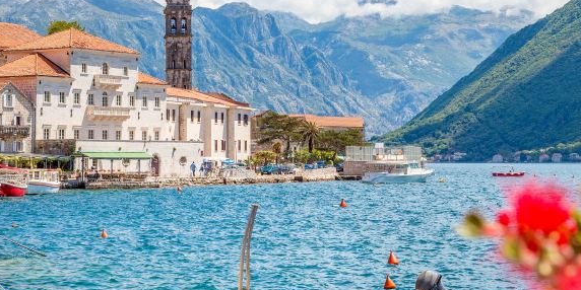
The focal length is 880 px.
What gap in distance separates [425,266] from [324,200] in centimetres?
4371

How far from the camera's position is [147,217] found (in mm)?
52248

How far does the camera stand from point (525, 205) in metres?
2.73

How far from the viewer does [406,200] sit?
77.4m

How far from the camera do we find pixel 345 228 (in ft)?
153

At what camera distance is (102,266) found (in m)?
29.0

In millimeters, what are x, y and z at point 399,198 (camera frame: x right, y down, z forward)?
(9876, 4829, 80624)

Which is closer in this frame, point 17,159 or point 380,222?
point 380,222

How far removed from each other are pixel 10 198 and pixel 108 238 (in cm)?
2911

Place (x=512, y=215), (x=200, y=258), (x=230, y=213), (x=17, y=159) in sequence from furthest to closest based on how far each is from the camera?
(x=17, y=159)
(x=230, y=213)
(x=200, y=258)
(x=512, y=215)

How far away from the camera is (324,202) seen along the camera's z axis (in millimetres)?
71853

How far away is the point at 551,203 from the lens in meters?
2.76

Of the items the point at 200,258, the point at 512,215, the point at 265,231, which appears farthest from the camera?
the point at 265,231

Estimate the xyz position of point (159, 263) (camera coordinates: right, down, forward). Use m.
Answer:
(-4.58, 4.15, 30.78)

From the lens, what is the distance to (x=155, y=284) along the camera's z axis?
83.6ft

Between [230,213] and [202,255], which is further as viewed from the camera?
[230,213]

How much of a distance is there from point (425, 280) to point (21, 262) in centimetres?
1415

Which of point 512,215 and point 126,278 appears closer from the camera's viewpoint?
point 512,215

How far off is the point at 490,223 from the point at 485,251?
3381 centimetres

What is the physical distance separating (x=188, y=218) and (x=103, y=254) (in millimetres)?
19642

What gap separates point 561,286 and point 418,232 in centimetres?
4306

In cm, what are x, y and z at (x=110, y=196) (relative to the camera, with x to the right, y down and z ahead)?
(-1482, 422, 7179)

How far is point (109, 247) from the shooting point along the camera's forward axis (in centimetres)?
3494
